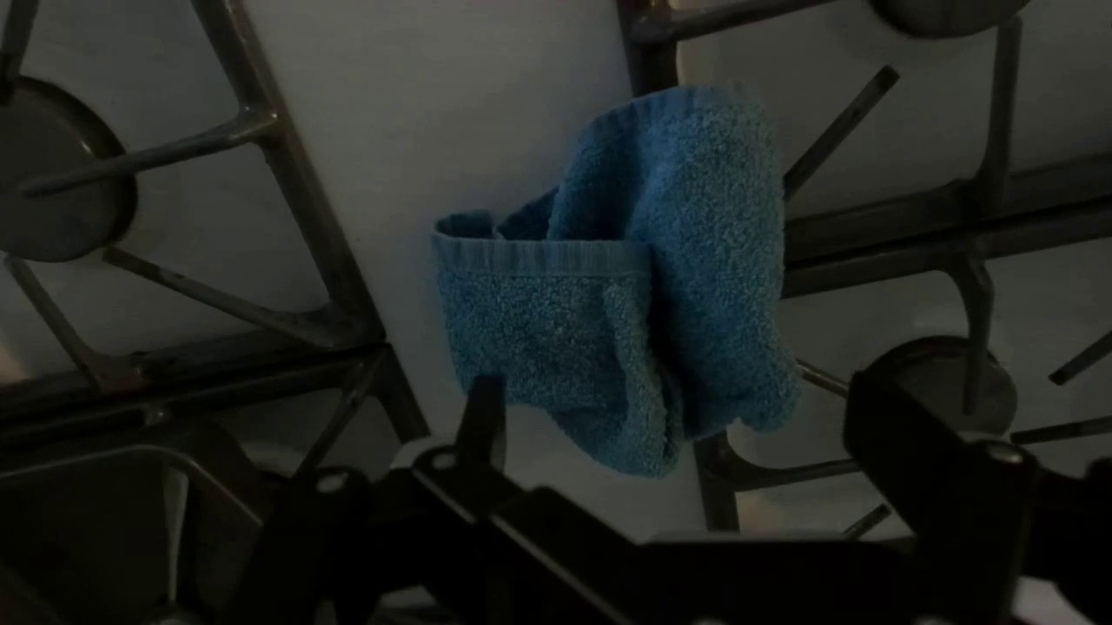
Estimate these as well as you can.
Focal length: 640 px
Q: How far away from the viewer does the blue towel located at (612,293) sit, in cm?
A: 25.3 cm from the camera.
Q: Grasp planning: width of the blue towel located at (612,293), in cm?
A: 14.3 cm or so.
